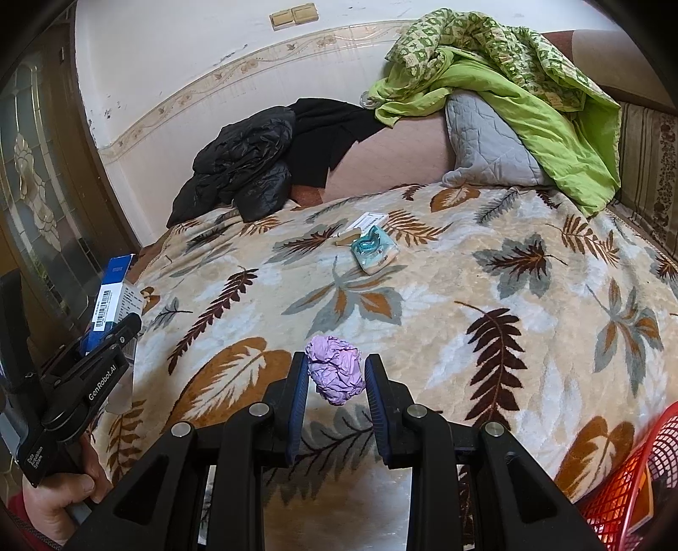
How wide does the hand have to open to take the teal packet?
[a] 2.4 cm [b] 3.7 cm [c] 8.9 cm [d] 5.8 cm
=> [d]
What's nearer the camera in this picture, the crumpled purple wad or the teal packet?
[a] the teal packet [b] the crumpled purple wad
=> [b]
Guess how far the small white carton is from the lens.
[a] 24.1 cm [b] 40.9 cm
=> [b]
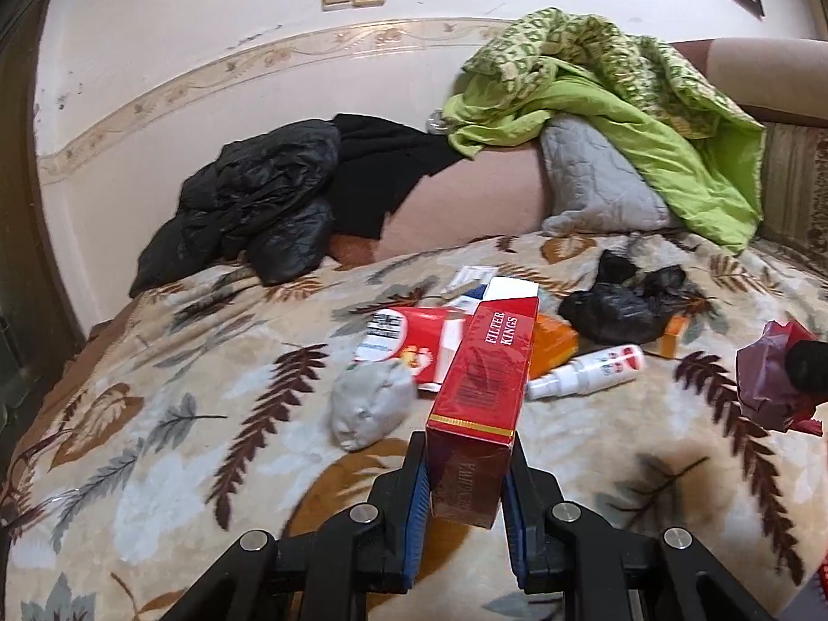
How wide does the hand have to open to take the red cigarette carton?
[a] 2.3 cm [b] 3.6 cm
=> [a]
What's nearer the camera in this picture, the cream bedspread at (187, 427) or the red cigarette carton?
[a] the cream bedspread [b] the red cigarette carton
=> [b]
